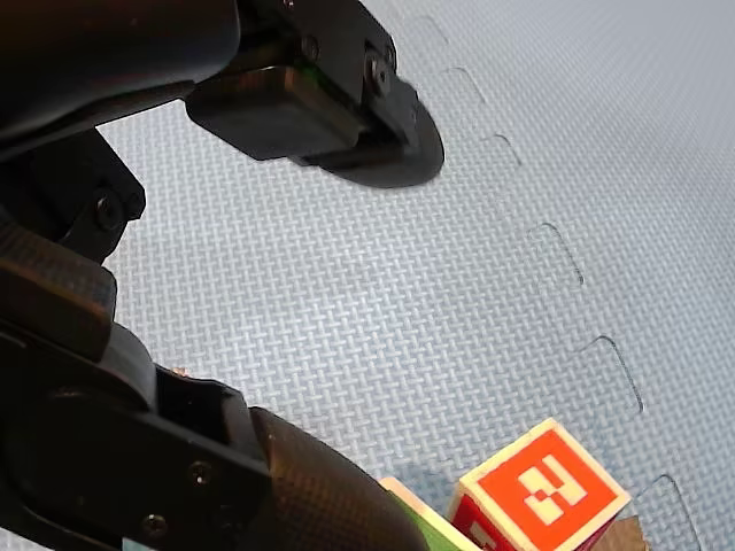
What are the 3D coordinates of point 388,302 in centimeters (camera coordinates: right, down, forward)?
(2.6, -0.5, 26.7)

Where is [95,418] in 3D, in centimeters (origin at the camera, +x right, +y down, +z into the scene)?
(-2.4, 1.1, 8.4)

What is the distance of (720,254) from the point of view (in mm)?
291

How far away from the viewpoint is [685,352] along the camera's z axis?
0.256m

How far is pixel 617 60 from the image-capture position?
0.386 meters

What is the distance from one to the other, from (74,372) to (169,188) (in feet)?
0.739

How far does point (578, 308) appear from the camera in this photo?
0.269 meters

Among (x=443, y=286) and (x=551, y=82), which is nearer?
(x=443, y=286)

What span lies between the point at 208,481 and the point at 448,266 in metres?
0.203

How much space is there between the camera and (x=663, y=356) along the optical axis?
255 millimetres

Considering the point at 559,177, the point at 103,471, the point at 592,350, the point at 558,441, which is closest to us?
the point at 103,471

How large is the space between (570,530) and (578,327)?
0.108 metres

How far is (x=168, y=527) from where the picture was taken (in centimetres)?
8.8

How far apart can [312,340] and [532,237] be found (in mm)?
99

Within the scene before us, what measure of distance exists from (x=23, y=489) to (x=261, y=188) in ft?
0.750

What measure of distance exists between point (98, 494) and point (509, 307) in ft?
0.672

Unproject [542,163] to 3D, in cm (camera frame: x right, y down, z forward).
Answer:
(9.9, -6.6, 32.0)

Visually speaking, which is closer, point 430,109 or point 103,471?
point 103,471

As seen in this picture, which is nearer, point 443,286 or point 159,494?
point 159,494

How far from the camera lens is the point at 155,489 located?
87 millimetres

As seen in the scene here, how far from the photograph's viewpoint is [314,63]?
0.113 m

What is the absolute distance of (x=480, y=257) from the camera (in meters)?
0.282

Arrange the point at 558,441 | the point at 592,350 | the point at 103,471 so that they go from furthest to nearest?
the point at 592,350, the point at 558,441, the point at 103,471
